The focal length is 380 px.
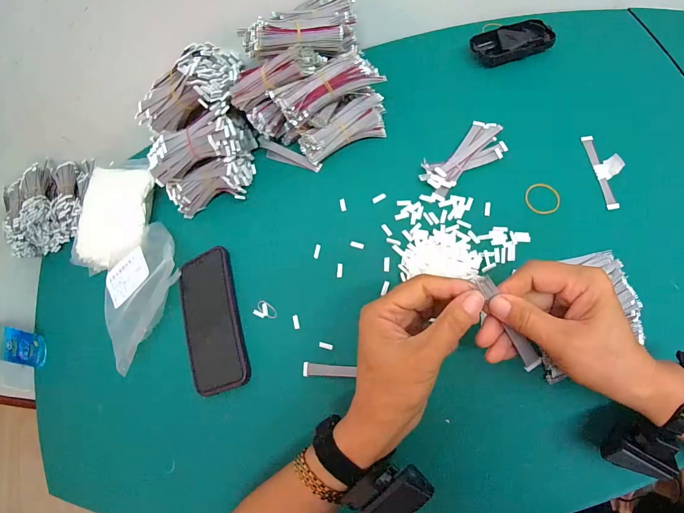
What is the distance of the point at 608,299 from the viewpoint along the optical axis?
0.602 feet

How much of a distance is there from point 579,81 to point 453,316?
348 mm

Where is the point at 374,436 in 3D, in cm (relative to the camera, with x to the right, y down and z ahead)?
(1.7, 11.7, 22.5)

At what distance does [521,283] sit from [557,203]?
15.4cm

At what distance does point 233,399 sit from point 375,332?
0.207 meters

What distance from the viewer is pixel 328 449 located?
24.6 centimetres

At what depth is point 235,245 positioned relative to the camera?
0.434m

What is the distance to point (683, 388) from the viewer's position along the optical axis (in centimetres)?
15.9

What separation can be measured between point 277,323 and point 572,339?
11.03 inches

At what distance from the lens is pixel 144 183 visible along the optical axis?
0.471 meters

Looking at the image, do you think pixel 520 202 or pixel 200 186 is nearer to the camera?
pixel 520 202

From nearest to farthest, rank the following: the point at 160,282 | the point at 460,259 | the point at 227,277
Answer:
the point at 460,259 → the point at 160,282 → the point at 227,277

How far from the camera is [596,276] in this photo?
189 millimetres

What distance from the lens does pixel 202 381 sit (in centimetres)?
38.2

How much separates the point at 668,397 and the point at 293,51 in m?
0.431

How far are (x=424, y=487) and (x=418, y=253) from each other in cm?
20.7

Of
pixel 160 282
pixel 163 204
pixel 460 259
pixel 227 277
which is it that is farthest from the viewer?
pixel 163 204

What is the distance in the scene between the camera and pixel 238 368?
368 mm

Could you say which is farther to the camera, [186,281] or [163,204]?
[163,204]

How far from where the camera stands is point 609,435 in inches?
7.94

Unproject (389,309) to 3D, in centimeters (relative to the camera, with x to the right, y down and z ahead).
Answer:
(3.1, 3.5, 24.6)

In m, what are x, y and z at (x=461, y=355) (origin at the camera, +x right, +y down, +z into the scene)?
(0.089, 0.075, 0.266)
